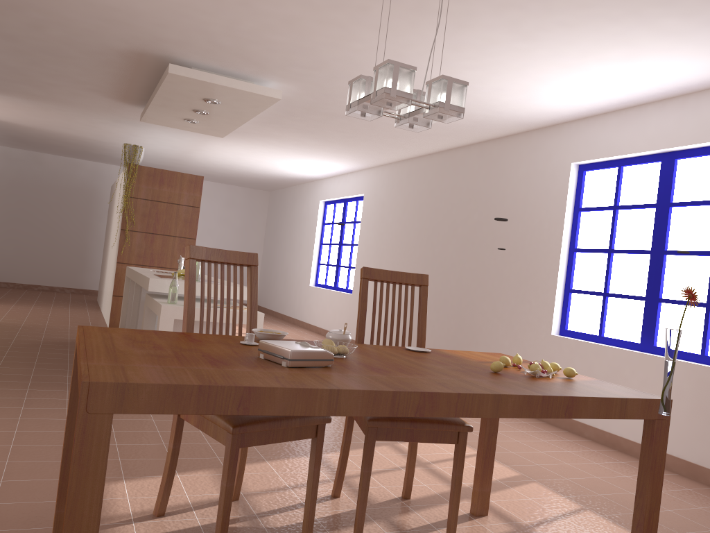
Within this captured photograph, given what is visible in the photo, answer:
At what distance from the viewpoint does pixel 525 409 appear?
5.83 feet

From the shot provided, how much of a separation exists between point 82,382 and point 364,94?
131cm

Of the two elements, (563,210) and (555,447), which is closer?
(555,447)

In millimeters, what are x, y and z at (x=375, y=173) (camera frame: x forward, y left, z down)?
(8454, -281, -1282)

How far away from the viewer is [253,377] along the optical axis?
5.08ft

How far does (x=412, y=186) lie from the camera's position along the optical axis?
748 cm

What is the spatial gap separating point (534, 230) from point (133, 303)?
383 cm

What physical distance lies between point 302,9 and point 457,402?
2.69m

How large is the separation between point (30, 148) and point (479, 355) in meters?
10.5

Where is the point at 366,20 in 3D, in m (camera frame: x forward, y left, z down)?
(3.59, -0.07, -1.44)

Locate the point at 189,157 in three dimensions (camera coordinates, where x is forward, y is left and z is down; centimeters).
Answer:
(966, 260, -170)

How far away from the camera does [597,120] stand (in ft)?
16.0

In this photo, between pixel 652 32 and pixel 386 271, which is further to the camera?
pixel 652 32

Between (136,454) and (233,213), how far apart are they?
9935 mm

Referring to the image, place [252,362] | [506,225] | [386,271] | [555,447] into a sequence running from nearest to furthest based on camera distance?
1. [252,362]
2. [386,271]
3. [555,447]
4. [506,225]

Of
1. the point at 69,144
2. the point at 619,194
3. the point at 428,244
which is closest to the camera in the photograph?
the point at 619,194

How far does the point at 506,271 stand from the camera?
18.7ft

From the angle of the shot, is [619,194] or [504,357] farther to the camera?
[619,194]

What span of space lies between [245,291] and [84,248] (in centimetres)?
781

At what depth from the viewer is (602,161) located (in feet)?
16.1

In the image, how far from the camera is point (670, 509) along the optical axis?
3.20 metres

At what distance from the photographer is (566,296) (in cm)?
510

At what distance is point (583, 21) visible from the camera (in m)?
3.27
